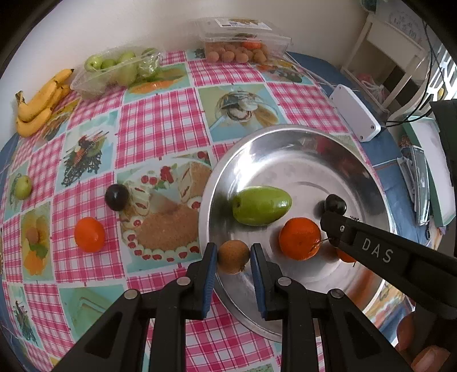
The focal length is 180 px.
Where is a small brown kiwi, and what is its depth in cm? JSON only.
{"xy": [233, 257], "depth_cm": 11.8}
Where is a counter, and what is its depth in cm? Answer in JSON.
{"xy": [159, 126], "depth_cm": 20.2}
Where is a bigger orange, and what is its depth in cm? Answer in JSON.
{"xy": [299, 239], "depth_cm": 13.9}
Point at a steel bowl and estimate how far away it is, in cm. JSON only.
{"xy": [285, 143], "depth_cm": 18.9}
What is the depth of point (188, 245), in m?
0.16
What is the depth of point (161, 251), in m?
0.15
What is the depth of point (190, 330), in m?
0.13
